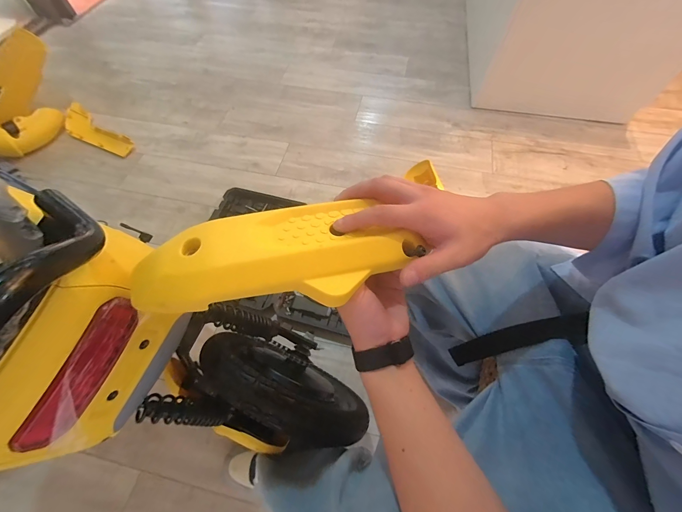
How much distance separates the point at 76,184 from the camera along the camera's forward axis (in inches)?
44.85

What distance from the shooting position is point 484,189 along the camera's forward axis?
1140 mm

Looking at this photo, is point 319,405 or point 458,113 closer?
point 319,405

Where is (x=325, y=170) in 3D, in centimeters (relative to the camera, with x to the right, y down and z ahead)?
(-6.4, -34.5, 118.4)

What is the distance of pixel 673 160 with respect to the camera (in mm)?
286

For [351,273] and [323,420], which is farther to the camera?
[323,420]

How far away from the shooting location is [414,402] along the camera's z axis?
0.896 feet

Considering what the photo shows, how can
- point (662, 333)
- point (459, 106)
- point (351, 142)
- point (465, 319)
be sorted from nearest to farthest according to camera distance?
point (662, 333), point (465, 319), point (351, 142), point (459, 106)

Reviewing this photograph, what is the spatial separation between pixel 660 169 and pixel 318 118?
1224mm

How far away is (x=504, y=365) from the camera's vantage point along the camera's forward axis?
416 millimetres

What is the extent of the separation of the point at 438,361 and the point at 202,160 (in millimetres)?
1136

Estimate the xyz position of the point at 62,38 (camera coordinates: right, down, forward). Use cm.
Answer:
(-155.1, -121.0, 162.6)

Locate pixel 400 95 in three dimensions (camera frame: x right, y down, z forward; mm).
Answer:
(291, -785, 1430)

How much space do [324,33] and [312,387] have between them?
74.12 inches

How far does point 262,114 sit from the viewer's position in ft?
4.374

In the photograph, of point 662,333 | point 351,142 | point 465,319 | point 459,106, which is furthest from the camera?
point 459,106

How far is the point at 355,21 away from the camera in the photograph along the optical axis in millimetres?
1742

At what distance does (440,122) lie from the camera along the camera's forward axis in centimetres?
134.6

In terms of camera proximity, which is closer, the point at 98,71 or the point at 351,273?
the point at 351,273

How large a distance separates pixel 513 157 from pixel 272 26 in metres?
1.491

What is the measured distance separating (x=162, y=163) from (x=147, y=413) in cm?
105.6

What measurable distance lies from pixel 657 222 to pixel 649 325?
0.122m

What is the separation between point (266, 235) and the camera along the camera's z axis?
27.7 cm
